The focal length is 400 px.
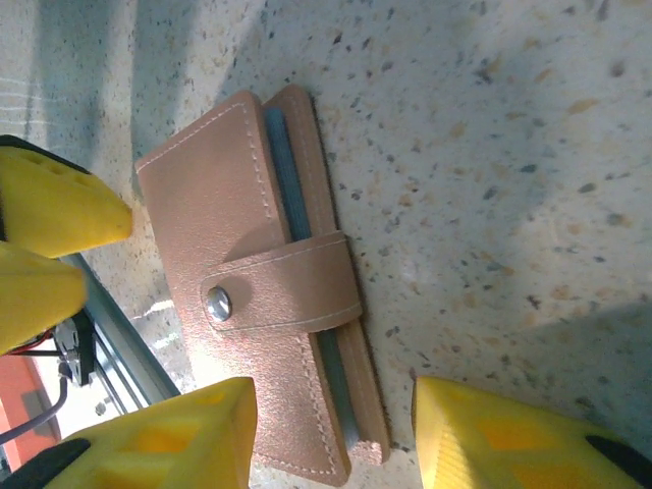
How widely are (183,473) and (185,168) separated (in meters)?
0.087

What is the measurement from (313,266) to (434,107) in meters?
0.044

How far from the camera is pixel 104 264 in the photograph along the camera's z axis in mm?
261

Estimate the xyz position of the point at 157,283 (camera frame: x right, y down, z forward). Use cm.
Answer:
(-8.7, 1.8, 20.2)

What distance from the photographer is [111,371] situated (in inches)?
11.69

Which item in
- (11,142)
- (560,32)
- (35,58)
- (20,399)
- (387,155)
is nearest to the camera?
(560,32)

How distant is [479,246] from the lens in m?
0.081

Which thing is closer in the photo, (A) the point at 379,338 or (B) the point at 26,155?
(A) the point at 379,338

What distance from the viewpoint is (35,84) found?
1.009 feet

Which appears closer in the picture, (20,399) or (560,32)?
(560,32)

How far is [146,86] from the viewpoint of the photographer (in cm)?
17.3

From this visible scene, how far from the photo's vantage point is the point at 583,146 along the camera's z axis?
0.066 meters

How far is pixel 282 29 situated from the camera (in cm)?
10.9

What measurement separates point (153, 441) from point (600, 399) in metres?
0.080

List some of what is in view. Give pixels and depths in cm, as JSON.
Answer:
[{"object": "strap", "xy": [296, 286], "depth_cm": 9.5}, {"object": "metal snap button", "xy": [216, 302], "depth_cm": 11.2}]

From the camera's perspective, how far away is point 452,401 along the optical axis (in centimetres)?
7.5

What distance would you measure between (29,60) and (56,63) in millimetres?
79

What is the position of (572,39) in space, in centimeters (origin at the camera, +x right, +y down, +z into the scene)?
(4.0, -3.4, 6.4)
